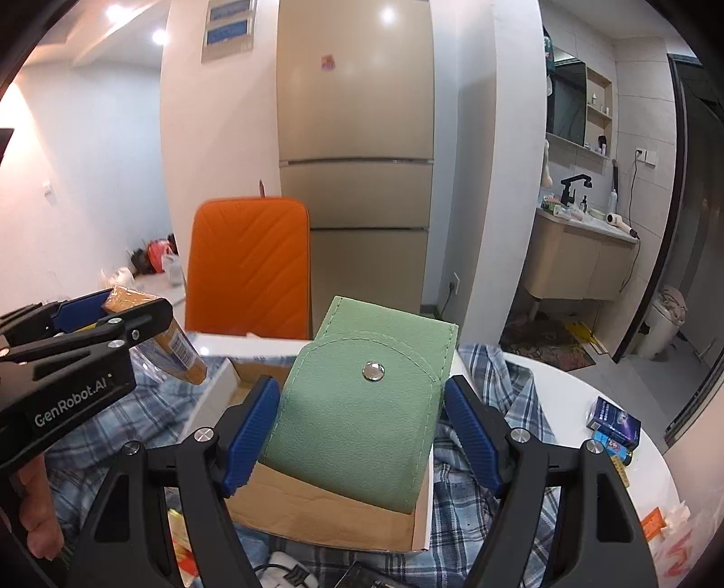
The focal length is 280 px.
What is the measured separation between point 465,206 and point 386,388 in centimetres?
125.2

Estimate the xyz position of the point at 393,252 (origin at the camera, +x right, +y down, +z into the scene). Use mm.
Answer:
(114, -187, 979)

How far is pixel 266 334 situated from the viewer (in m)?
0.620

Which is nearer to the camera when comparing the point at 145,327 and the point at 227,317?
the point at 145,327

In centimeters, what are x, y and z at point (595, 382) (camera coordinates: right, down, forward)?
(135.7, 45.0, 114.4)

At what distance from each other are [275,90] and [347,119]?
684mm

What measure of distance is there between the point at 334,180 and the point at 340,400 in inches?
33.75

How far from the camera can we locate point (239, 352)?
15.21 inches

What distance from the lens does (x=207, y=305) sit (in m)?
0.634

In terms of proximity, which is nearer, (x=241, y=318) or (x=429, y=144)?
(x=241, y=318)

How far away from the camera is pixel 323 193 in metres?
0.866

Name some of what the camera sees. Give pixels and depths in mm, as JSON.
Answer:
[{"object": "white round table", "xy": [584, 385], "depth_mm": 319}, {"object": "cardboard box", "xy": [317, 511], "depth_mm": 202}, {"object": "plaid cloth", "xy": [507, 407], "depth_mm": 293}]

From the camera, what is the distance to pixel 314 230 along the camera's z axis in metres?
0.939

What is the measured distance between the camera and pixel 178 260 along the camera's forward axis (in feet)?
6.590

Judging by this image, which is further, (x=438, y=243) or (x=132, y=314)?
(x=438, y=243)

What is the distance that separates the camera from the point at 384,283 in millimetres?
1049

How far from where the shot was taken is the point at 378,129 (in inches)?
29.48

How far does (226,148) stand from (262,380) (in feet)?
5.041
